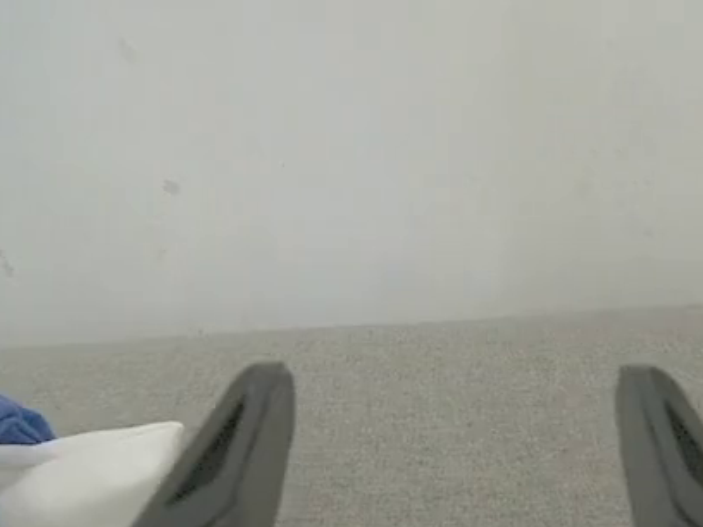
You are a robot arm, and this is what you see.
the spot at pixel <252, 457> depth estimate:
95mm
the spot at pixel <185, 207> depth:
590mm
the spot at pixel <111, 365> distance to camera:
454mm
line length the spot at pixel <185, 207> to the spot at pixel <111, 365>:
164mm
